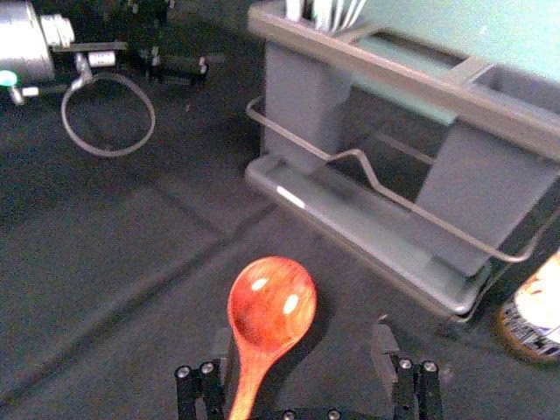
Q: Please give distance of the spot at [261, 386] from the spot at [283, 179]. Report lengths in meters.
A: I'd say 0.195 meters.
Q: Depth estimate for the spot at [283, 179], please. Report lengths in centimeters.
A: 35.3 centimeters, roughly.
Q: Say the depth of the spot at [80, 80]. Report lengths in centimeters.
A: Around 29.2 centimeters.
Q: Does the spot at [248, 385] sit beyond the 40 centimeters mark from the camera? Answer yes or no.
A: No
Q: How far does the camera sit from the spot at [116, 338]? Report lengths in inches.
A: 9.6 inches from the camera.
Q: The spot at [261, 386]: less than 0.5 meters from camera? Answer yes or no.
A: Yes
